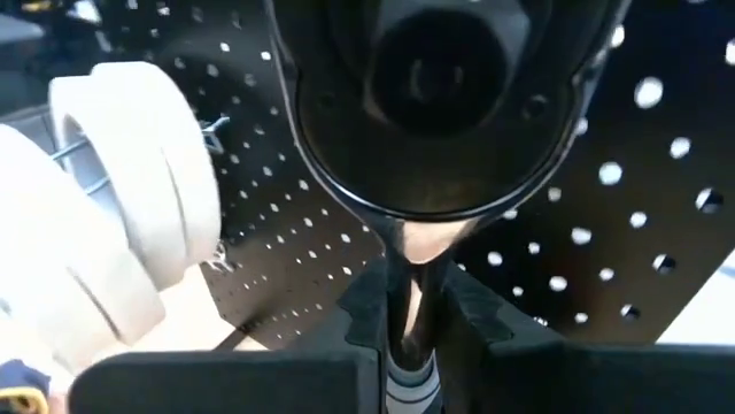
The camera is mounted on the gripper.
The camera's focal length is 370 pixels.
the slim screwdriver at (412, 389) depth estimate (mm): 94
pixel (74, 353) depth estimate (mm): 144
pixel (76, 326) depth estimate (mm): 141
